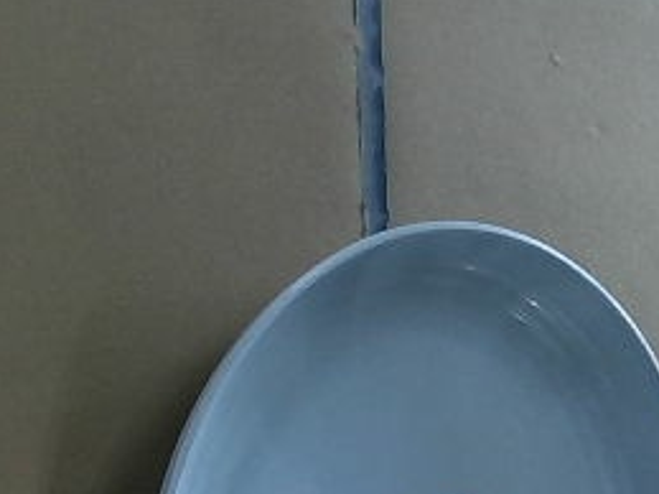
The distance between the camera and point (133, 136) comes out to 307 mm.
The distance between the camera and point (69, 92) comes out to 297 mm.
The distance between the camera and point (517, 54) comes out to 394 mm.
The distance between the camera and point (423, 490) comes out to 347 mm.
